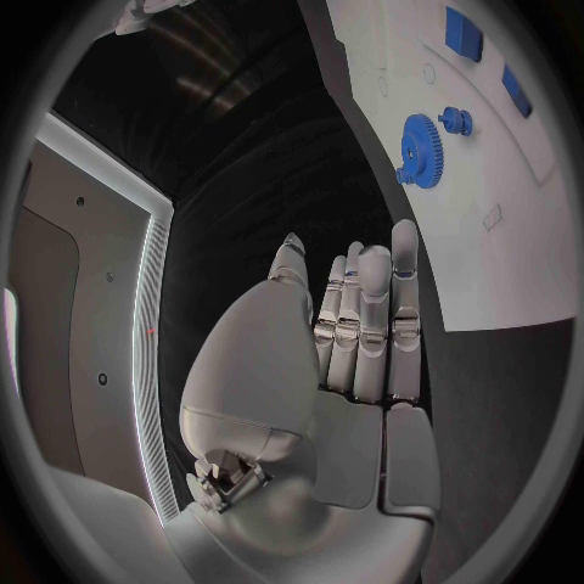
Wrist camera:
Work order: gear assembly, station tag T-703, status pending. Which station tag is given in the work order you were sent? T-703
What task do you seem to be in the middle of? I seem to be getting ready to handle or sort the blue parts on the white surface.
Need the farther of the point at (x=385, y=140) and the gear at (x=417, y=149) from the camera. point at (x=385, y=140)
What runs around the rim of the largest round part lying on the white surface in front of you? a row of teeth
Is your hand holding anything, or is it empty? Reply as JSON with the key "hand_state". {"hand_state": "empty"}
